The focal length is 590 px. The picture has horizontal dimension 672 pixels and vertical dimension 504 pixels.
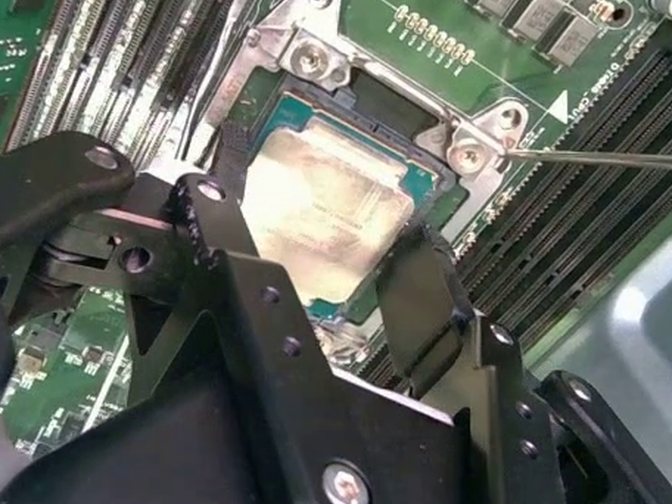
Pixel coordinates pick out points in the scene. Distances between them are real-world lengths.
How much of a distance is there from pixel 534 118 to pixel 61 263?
116mm

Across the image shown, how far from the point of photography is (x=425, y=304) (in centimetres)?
13.3

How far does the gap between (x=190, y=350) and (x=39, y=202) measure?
0.032m

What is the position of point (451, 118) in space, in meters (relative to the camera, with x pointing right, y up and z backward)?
(0.028, 0.032, -0.142)

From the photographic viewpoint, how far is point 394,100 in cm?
14.3

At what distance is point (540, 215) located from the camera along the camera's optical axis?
0.538ft

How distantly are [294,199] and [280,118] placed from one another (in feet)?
0.065

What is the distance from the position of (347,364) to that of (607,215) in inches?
3.40

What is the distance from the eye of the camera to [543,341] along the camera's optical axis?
187 mm

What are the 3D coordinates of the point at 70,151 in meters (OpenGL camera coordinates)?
(-0.045, 0.017, -0.096)

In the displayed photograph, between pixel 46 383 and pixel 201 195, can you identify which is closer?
pixel 201 195

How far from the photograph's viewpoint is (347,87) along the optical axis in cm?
14.0

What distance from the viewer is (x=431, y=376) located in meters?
0.119

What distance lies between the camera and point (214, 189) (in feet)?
0.366

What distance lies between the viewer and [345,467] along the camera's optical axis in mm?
65

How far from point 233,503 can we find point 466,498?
34 millimetres

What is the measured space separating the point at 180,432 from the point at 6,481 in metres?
0.018

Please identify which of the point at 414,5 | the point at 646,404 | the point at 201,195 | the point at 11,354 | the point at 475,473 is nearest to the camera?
the point at 11,354

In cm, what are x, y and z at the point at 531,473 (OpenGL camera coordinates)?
(2.6, -3.0, -8.2)

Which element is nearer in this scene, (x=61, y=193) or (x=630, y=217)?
(x=61, y=193)

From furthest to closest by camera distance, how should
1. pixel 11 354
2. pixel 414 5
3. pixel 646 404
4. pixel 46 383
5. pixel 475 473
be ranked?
1. pixel 46 383
2. pixel 646 404
3. pixel 414 5
4. pixel 475 473
5. pixel 11 354

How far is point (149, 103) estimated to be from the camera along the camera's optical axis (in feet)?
0.453
